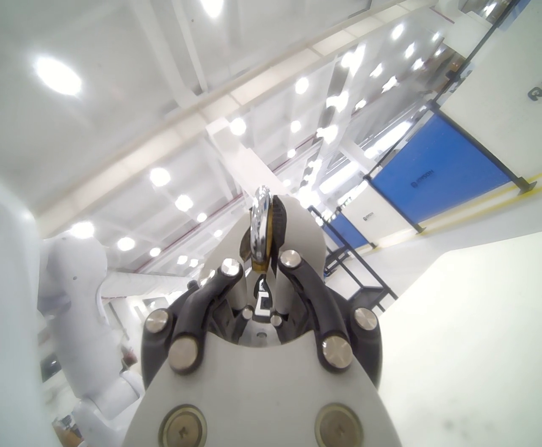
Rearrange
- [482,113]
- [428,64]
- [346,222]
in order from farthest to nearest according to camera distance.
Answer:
[428,64]
[346,222]
[482,113]

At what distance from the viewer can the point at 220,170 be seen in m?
4.72

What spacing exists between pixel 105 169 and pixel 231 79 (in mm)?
2725

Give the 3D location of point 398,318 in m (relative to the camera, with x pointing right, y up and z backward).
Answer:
(0.321, -0.255, -0.484)

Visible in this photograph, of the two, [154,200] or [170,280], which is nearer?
[154,200]

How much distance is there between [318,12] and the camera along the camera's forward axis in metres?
3.70

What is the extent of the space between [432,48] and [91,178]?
9.29 m

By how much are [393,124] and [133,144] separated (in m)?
6.61

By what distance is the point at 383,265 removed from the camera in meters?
2.92

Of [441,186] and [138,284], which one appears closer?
[441,186]

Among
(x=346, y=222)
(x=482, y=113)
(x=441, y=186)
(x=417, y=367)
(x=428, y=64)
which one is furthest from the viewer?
(x=428, y=64)

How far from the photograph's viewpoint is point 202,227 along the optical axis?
568.5 cm

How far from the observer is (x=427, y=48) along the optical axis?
5.43 m

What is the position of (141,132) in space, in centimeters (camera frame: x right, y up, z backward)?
(-214.6, 138.9, -338.2)

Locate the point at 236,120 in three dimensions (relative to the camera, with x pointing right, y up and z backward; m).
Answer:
(-0.595, 1.826, -3.910)

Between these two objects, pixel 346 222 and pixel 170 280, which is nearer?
pixel 346 222

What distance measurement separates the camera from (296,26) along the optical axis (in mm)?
3671

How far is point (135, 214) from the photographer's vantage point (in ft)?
13.50

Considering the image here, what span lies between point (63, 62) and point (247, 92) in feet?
8.61

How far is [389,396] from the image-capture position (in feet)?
1.00

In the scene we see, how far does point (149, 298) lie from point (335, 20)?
8.33 metres

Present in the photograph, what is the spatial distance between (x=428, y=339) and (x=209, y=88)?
4355 millimetres

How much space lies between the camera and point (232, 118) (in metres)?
3.70
